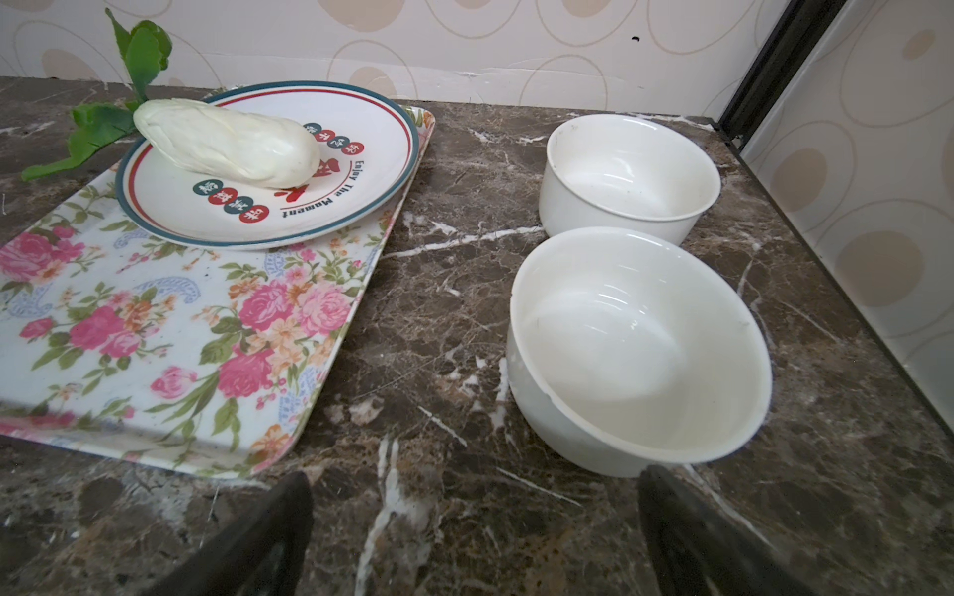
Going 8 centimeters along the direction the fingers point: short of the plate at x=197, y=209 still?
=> yes
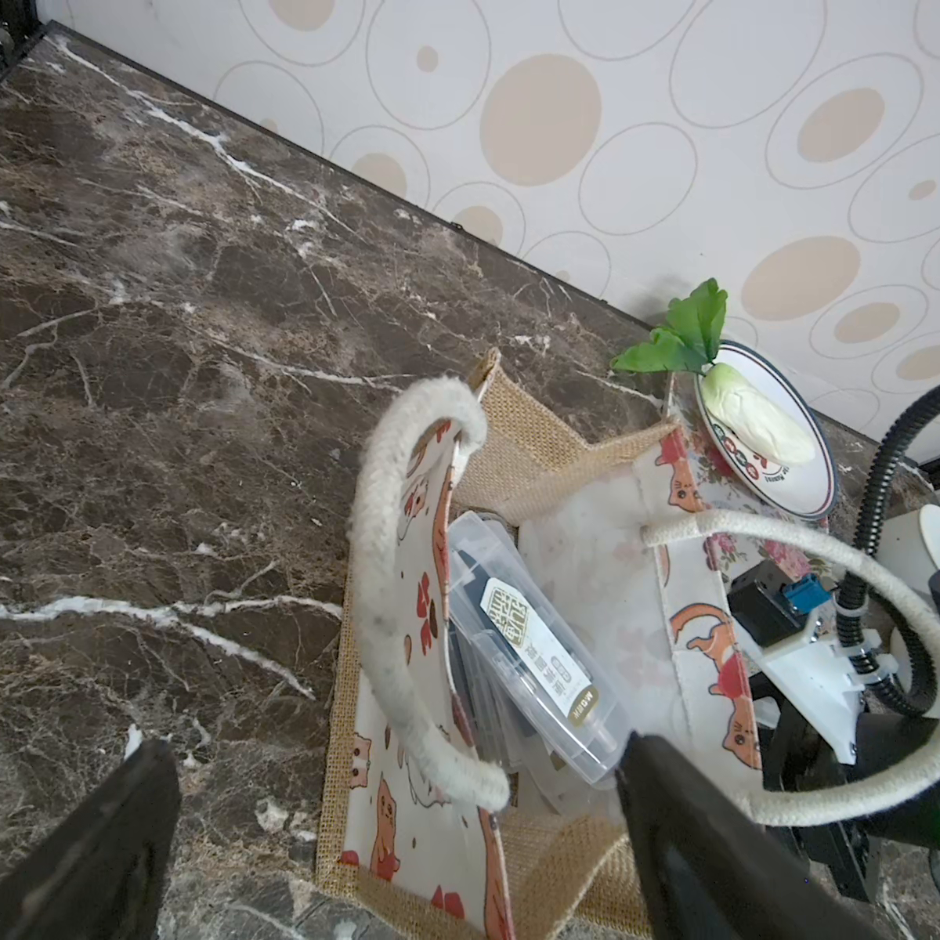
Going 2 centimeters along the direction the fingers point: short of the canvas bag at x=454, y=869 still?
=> yes
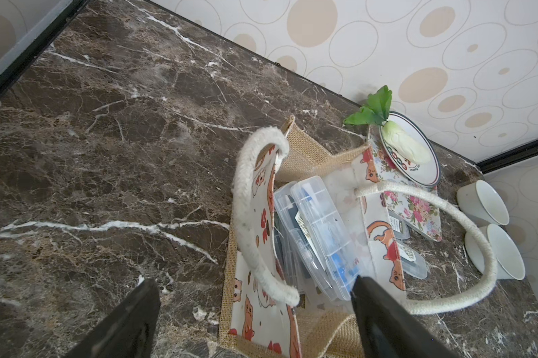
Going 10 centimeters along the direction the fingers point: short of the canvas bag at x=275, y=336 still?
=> no
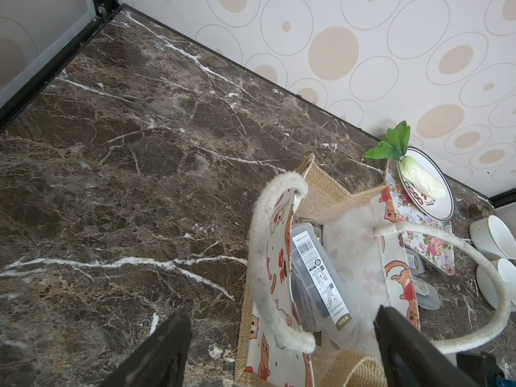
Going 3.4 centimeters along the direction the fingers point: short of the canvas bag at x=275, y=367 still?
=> yes
